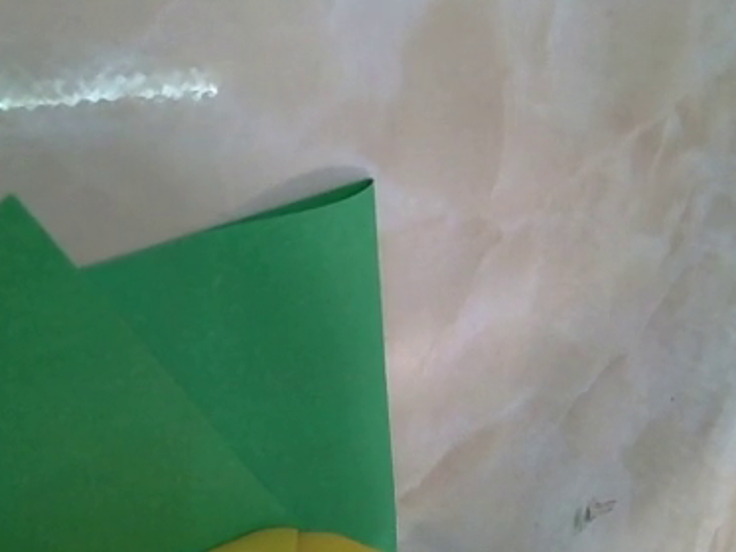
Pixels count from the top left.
Between the surface at (721, 340) and the surface at (454, 351), which is further from where the shot was taken?
Answer: the surface at (721, 340)
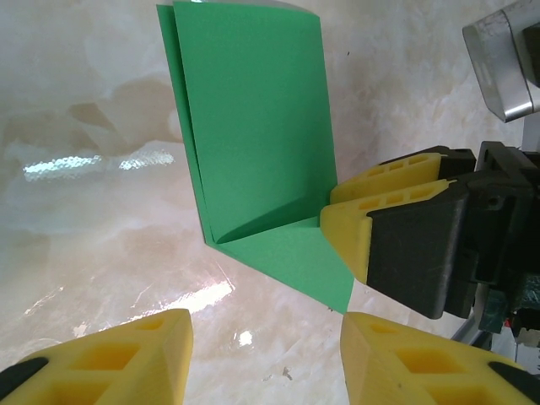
Between the surface at (310, 313) and the surface at (84, 38), which is further from where the shot was taken?
Answer: the surface at (310, 313)
